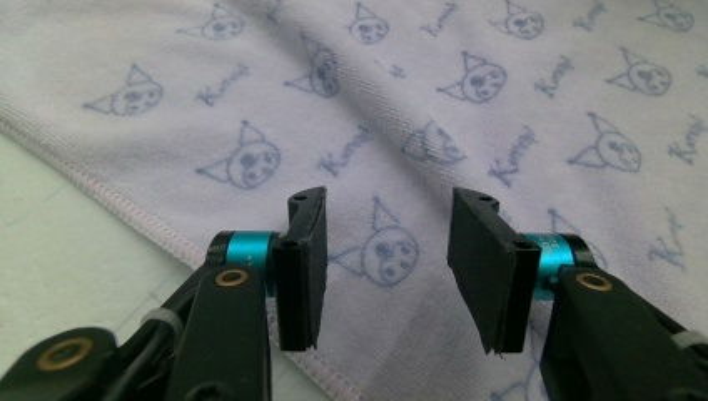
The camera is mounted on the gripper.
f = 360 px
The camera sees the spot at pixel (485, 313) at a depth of 7.8 cm.
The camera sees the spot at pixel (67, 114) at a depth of 14.5 cm.
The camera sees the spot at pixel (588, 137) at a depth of 14.8 cm.
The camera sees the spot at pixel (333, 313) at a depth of 11.1 cm.
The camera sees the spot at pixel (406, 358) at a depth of 10.6 cm.
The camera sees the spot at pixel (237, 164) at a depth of 13.6 cm.
